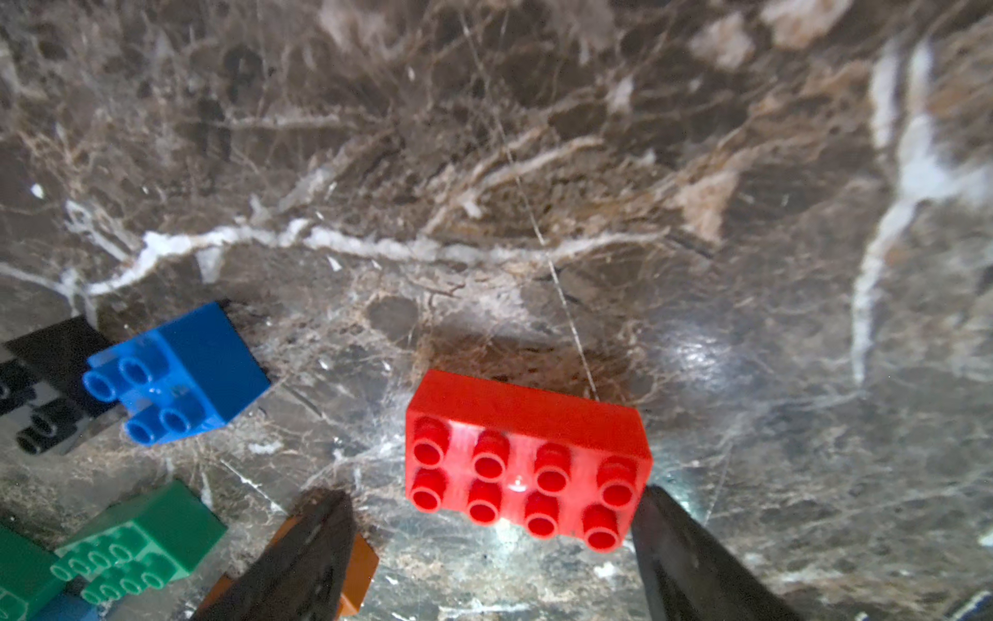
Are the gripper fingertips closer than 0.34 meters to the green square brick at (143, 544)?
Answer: Yes
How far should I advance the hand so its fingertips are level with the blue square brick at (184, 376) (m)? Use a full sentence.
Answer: Projected onto the approach axis, the distance from the fingertips to the blue square brick at (184, 376) comes to 0.017 meters.
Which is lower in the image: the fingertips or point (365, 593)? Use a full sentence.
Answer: Point (365, 593) is lower in the image.
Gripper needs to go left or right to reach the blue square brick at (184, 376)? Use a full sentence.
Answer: To bring the tool in line with the blue square brick at (184, 376), nudge it left.
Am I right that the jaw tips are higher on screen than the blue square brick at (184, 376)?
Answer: No.
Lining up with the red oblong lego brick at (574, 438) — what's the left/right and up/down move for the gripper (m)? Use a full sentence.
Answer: To center the red oblong lego brick at (574, 438) on the tool axis, the gripper moves 0.019 meters right and 0.023 meters up.
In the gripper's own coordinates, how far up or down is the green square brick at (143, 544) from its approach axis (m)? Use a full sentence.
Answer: The up/down move of the end effector in its own frame that lines it up with the green square brick at (143, 544) is 0.052 meters down.
